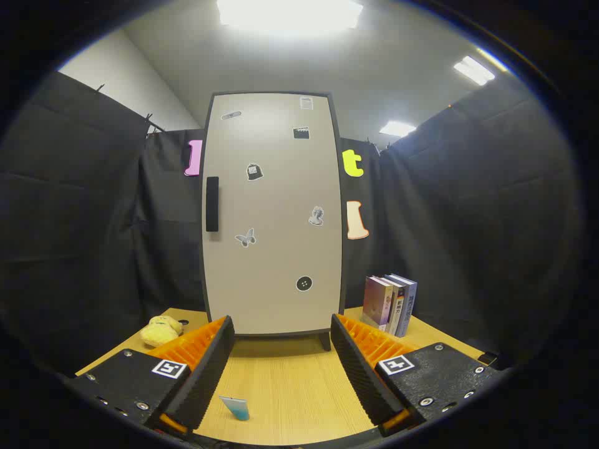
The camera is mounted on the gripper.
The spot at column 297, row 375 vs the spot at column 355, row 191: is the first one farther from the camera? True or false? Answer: false
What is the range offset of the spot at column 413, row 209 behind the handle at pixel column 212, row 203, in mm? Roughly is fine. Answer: Approximately 534 millimeters.
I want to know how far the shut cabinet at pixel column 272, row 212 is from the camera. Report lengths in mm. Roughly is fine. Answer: About 499 millimeters.
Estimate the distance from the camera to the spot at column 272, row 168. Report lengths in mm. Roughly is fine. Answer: Roughly 500 millimeters.
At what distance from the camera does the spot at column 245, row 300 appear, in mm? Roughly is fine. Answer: Estimated at 480 millimeters.
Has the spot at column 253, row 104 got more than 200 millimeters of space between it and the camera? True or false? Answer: true
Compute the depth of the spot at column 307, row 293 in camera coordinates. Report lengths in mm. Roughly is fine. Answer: The spot at column 307, row 293 sits about 504 millimeters away.
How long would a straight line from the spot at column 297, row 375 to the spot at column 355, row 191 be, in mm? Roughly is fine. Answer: That's roughly 1277 millimeters.
